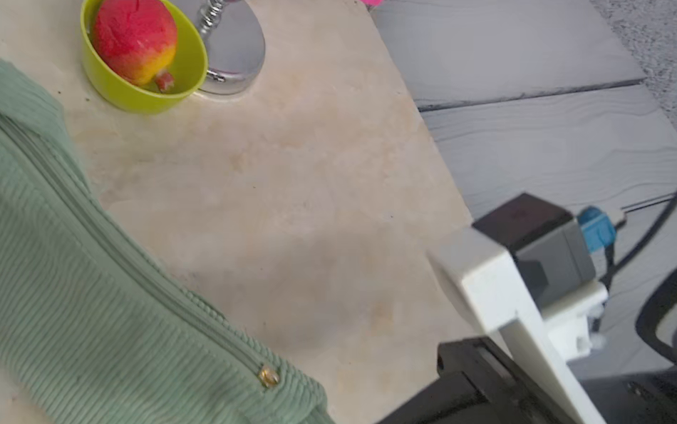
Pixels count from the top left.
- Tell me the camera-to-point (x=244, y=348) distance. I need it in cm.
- About 23 centimetres.
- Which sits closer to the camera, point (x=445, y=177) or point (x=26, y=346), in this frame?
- Point (x=26, y=346).
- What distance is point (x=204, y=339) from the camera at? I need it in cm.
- About 22 centimetres.
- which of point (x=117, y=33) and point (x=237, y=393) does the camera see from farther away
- Point (x=117, y=33).
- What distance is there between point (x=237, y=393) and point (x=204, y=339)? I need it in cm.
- About 3 centimetres.
